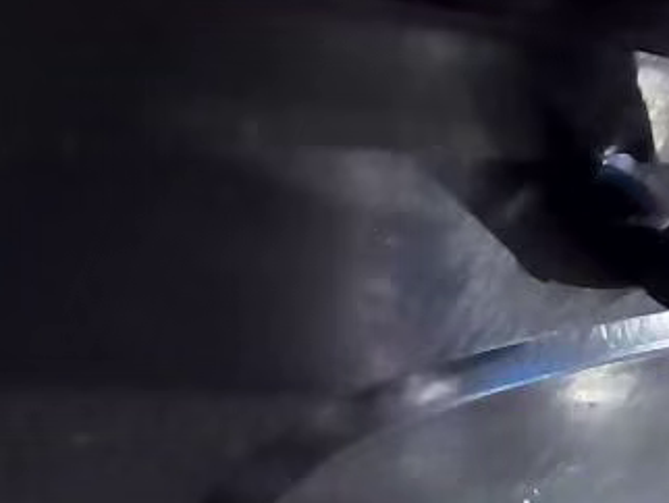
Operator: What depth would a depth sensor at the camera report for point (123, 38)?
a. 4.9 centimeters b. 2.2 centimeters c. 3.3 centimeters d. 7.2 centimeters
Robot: d
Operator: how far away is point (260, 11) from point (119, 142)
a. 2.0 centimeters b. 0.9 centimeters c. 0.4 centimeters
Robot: a
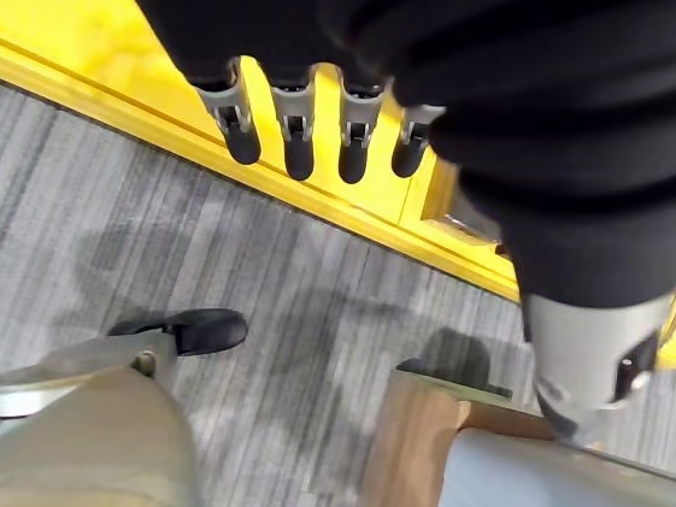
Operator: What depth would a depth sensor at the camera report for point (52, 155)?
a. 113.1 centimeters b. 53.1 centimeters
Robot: b
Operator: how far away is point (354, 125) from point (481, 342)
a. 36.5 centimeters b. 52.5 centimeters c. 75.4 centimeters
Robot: c
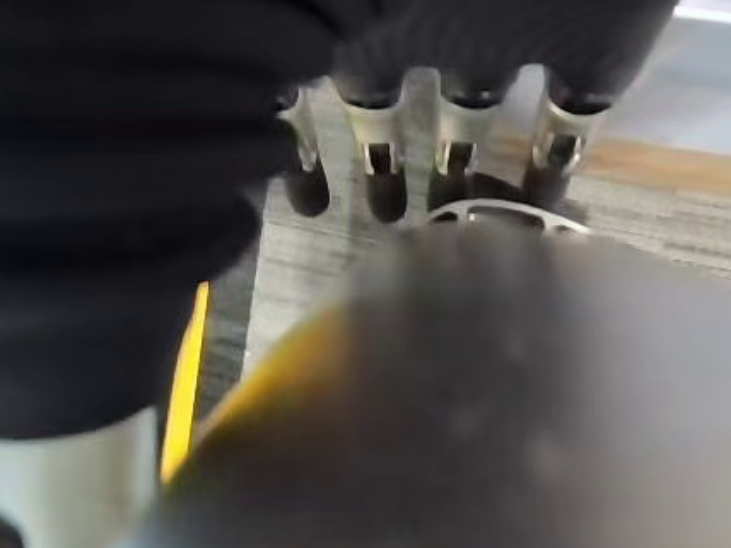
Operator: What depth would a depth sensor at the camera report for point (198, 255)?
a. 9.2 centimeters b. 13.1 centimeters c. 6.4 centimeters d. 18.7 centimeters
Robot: c
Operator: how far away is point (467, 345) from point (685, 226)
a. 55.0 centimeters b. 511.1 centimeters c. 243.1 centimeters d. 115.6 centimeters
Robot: a
